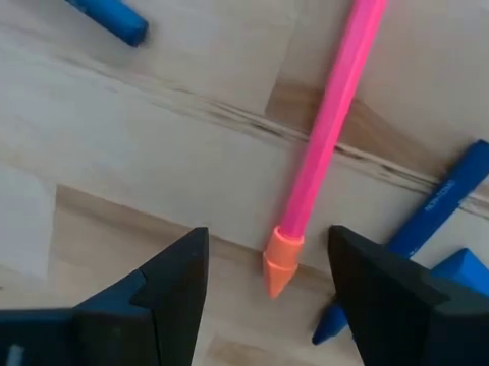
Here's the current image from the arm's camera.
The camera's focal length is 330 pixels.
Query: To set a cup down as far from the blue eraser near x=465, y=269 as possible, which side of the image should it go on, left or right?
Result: left
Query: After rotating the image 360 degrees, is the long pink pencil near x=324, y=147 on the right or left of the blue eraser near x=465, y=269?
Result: left
